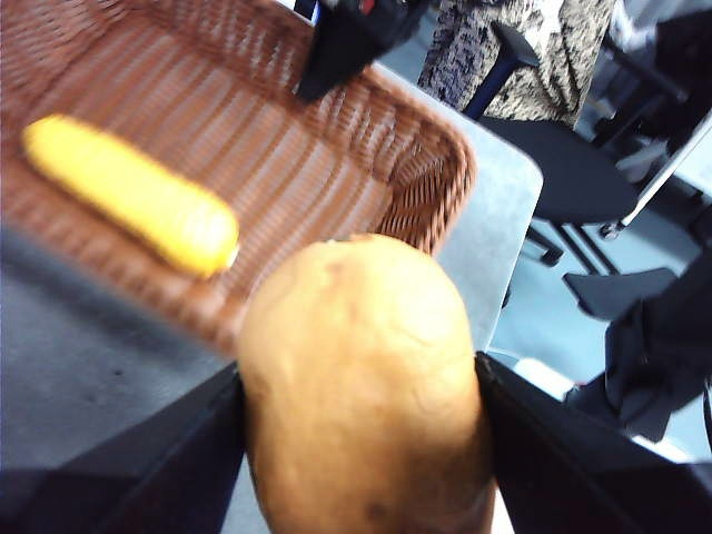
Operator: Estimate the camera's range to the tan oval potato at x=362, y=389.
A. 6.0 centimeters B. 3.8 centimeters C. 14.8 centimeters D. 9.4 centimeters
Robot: D
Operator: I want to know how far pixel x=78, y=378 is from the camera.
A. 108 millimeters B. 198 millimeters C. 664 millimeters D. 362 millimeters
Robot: D
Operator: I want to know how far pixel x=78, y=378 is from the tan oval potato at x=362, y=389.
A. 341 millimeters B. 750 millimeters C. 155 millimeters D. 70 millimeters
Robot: A
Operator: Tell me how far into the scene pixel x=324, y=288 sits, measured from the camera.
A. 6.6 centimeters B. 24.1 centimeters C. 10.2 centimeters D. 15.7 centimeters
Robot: C
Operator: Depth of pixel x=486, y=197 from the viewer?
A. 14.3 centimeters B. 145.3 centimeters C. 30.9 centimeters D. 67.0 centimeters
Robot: D
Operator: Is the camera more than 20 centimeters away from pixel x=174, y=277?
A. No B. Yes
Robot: B
